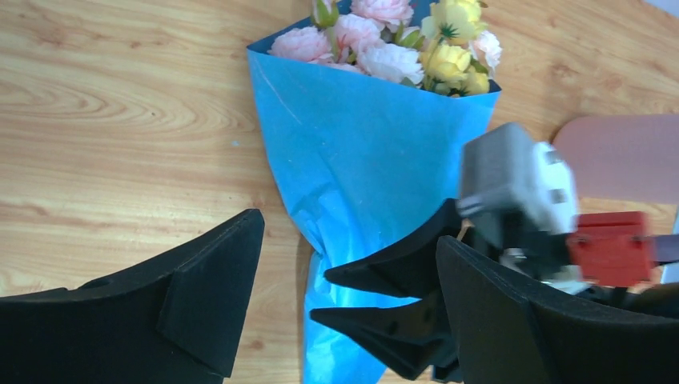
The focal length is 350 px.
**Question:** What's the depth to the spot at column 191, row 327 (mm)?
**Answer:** 87 mm

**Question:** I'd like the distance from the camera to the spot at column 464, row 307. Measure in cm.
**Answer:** 11.2 cm

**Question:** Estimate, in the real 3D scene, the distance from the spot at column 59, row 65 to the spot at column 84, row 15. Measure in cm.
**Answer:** 5.4 cm

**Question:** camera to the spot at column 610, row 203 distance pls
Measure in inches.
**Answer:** 23.5 in

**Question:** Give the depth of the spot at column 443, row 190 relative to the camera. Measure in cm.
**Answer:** 36.6 cm

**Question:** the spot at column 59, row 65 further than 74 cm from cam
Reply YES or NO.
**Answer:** NO

